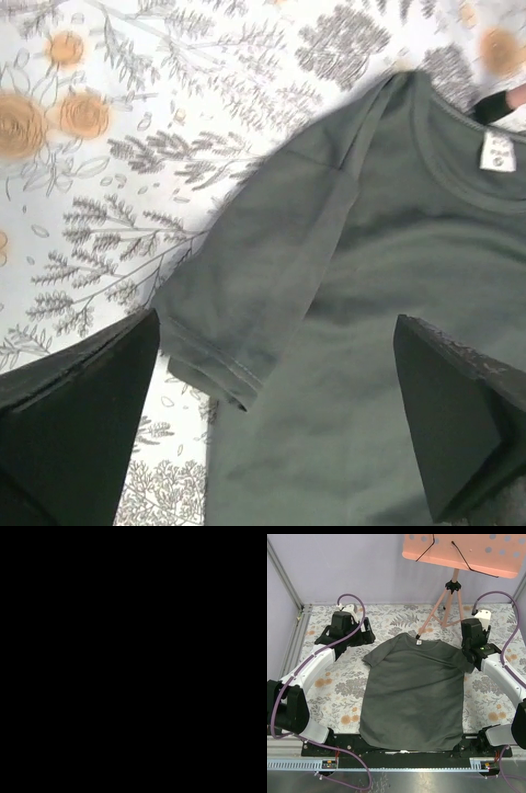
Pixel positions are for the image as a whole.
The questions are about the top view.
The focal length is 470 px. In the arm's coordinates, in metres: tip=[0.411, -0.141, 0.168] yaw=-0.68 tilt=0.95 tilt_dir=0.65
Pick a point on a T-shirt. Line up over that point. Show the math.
T-shirt: at (471, 285)
Where the gripper would land: (198, 306)
Offset right in the image ≈ 0.210 m
Offset up in the image ≈ 0.014 m
Image right, in the arm's axes = (cos(yaw), sin(yaw)) = (cos(-0.68), sin(-0.68)) = (0.778, -0.629)
Image up, in the arm's axes = (-sin(yaw), cos(yaw)) = (0.629, 0.778)
Move = offset right × image right + offset up × image up = 0.210 × (0.778, -0.629) + 0.014 × (0.629, 0.778) = (0.172, -0.121) m
Goal = tip + move = (0.411, -0.141) + (0.172, -0.121) = (0.583, -0.262) m
Distance to move = √(0.172² + (-0.121)²) = 0.210 m
Lined up before moving (within 0.02 m)? 0.210 ≥ 0.02, so no
